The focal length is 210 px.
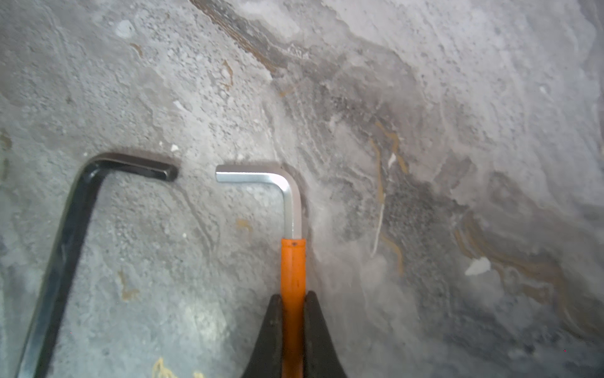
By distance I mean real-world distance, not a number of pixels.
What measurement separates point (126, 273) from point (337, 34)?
0.158m

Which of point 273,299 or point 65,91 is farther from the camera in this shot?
point 65,91

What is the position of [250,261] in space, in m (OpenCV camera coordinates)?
(-0.018, 0.035, 0.102)

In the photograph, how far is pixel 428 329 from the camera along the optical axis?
0.098m

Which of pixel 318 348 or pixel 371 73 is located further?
pixel 371 73

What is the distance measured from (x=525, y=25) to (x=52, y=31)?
0.857ft

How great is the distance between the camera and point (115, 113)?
0.364ft

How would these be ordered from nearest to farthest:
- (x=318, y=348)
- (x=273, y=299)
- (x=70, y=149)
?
(x=318, y=348), (x=273, y=299), (x=70, y=149)

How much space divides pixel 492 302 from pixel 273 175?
0.118 metres

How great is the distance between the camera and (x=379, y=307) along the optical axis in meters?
0.099

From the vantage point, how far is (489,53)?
4.46 inches

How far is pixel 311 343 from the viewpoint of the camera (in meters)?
0.066

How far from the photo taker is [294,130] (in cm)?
10.9

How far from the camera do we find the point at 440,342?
0.097 m

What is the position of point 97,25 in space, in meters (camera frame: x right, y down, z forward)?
(-0.105, -0.083, 0.117)

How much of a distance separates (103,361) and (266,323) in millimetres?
87

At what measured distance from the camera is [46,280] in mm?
101

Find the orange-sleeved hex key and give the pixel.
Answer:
(293,261)
